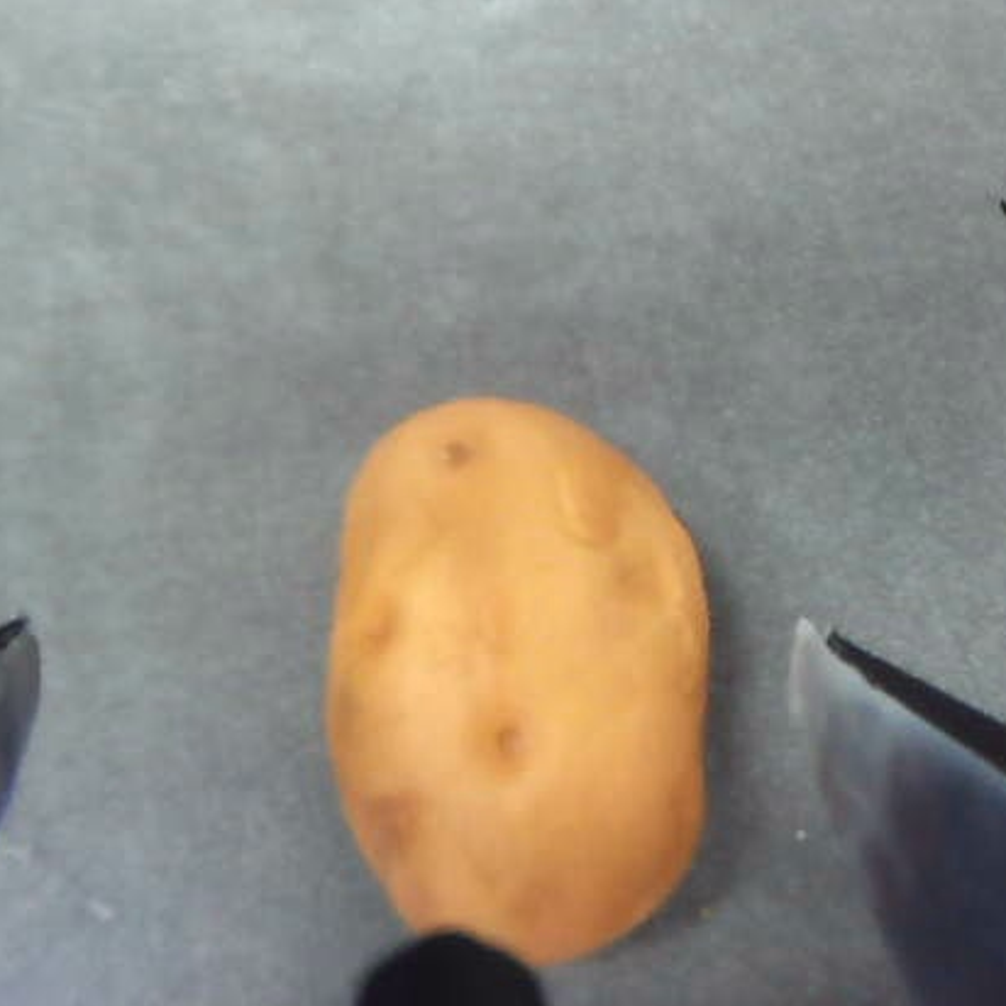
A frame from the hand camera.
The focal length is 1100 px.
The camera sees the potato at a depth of 153 mm.
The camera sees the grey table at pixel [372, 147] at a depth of 252 mm.
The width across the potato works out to 57 mm.
